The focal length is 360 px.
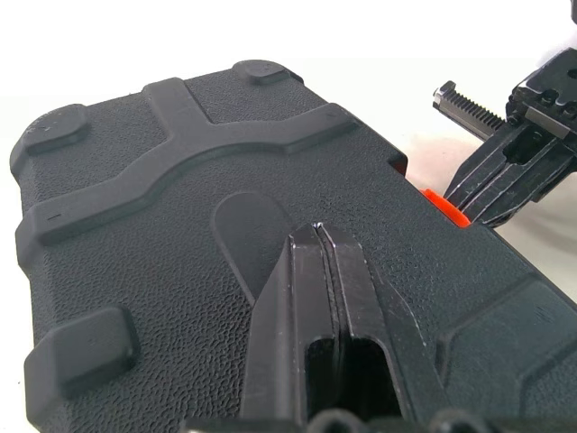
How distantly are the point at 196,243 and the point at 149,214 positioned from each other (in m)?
0.020

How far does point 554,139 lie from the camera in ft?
0.489

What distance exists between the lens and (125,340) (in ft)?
0.294

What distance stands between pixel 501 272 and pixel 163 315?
4.01 inches

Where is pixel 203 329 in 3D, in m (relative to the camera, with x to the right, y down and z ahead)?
(-0.022, 0.030, 0.094)

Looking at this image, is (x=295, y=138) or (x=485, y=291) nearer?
(x=485, y=291)

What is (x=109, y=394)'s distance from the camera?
84mm

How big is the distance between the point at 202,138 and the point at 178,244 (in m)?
0.048

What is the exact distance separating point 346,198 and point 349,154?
2.3 centimetres

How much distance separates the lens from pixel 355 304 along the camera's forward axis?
6.2 cm

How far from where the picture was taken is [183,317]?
0.097 meters

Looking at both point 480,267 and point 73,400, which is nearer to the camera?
point 73,400

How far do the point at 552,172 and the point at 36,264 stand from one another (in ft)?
0.630

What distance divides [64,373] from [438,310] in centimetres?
9.9

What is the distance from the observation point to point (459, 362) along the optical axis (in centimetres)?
9.4

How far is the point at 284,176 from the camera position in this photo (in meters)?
0.130

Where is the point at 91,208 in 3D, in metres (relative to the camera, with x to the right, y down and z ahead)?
(-0.064, -0.003, 0.117)

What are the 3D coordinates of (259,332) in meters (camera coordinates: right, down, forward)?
(-0.005, 0.020, 0.062)

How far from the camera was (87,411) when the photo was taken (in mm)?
82

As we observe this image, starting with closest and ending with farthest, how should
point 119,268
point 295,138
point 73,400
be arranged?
point 73,400 → point 119,268 → point 295,138

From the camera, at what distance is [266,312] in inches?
2.57

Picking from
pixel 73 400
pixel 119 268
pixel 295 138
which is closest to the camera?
pixel 73 400
